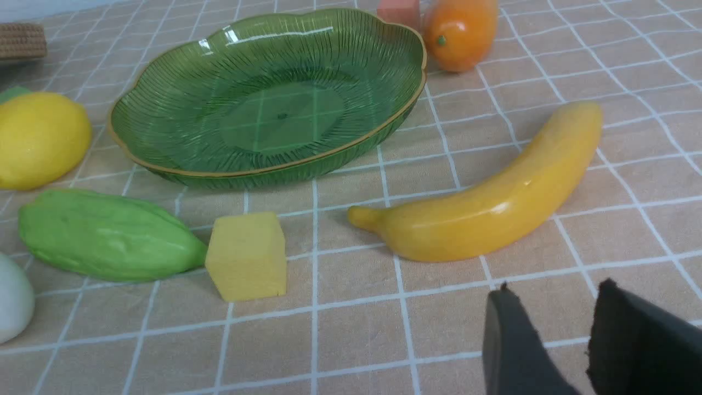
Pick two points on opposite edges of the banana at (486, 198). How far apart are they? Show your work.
Real size ≈ 14.1 cm
Edge pixels: (387, 246), (597, 146)
Size in the image = √((597 − 387)² + (246 − 146)²) = 233 px
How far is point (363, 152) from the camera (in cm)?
34.1
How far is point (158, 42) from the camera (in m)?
0.58
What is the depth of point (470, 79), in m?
0.42
